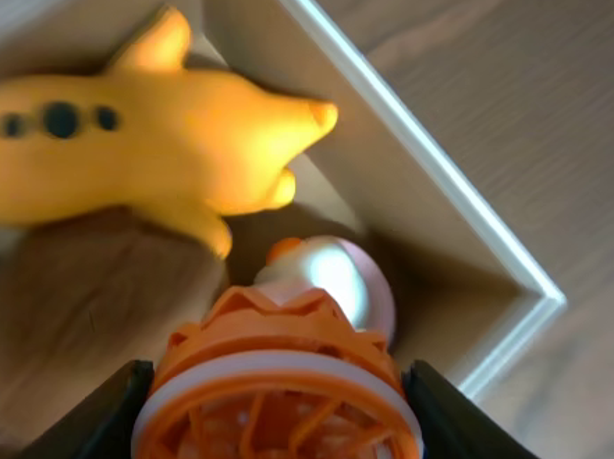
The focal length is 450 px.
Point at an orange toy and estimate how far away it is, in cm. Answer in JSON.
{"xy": [276, 402], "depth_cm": 7.1}
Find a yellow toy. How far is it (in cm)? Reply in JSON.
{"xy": [156, 137], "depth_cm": 16.8}
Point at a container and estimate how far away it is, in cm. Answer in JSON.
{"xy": [387, 196], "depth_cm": 19.7}
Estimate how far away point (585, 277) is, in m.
0.259
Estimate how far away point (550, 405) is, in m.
0.249
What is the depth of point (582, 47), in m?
0.275
